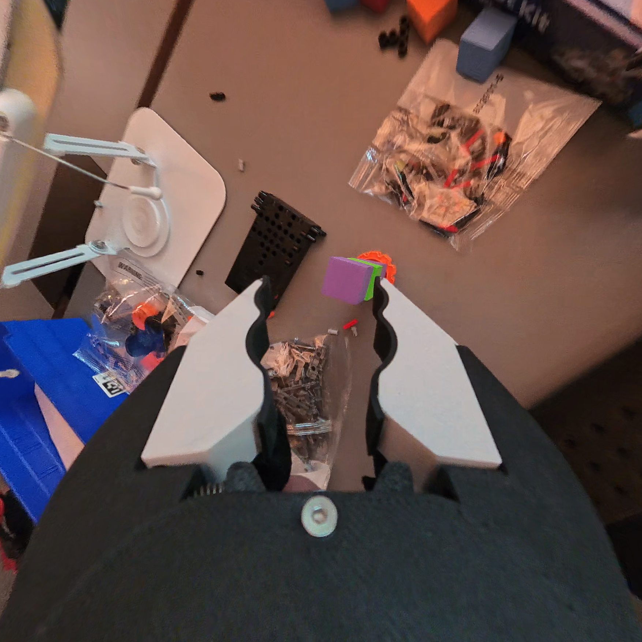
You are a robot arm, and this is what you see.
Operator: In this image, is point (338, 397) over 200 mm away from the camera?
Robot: Yes.
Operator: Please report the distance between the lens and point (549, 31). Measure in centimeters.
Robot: Point (549, 31) lies at roughly 17.7 cm from the camera.
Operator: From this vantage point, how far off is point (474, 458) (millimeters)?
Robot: Point (474, 458) is at a depth of 62 mm.
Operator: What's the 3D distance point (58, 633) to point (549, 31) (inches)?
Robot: The distance from point (58, 633) to point (549, 31) is 12.4 in.
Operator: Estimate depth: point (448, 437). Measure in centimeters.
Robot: The estimated depth of point (448, 437) from the camera is 6.6 cm.
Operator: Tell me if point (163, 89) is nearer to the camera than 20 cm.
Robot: No.
